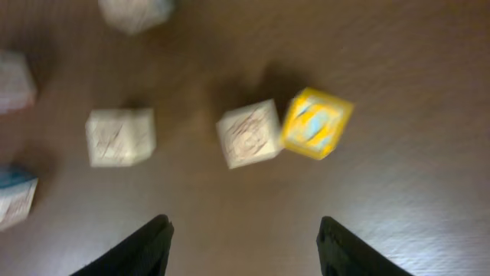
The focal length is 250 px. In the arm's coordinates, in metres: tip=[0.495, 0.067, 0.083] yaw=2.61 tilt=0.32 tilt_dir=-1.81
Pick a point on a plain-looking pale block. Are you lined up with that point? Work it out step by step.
Plain-looking pale block: at (121, 140)
Going straight down, the gripper lands at: (255, 169)
Error right in the picture ≈ -0.085 m
Error up in the picture ≈ 0.024 m
Picture right, in the arm's axes = (cos(yaw), sin(yaw)) = (cos(2.61), sin(2.61)) = (-0.862, 0.507)
Picture up, in the arm's axes = (-sin(yaw), cos(yaw)) = (-0.507, -0.862)
Move = error right · picture right + error up · picture up = -0.085 · (-0.862, 0.507) + 0.024 · (-0.507, -0.862) = (0.061, -0.064) m
New position = tip + move = (0.495, 0.067) + (0.061, -0.064) = (0.556, 0.003) m
Length of the move = √(0.061² + (-0.064)²) = 0.088 m
Lined up (within 0.02 m)? 0.088 ≥ 0.02, so no
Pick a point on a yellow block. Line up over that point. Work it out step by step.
Yellow block: at (318, 113)
Going straight down, the gripper lands at: (255, 169)
Error right in the picture ≈ 0.038 m
Error up in the picture ≈ 0.042 m
Picture right, in the arm's axes = (cos(yaw), sin(yaw)) = (cos(2.61), sin(2.61)) = (-0.862, 0.507)
Picture up, in the arm's axes = (-sin(yaw), cos(yaw)) = (-0.507, -0.862)
Move = error right · picture right + error up · picture up = 0.038 · (-0.862, 0.507) + 0.042 · (-0.507, -0.862) = (-0.054, -0.017) m
New position = tip + move = (0.495, 0.067) + (-0.054, -0.017) = (0.441, 0.050) m
Length of the move = √((-0.054)² + (-0.017)²) = 0.057 m
Lined up to begin with (within 0.02 m)? 0.057 ≥ 0.02, so no
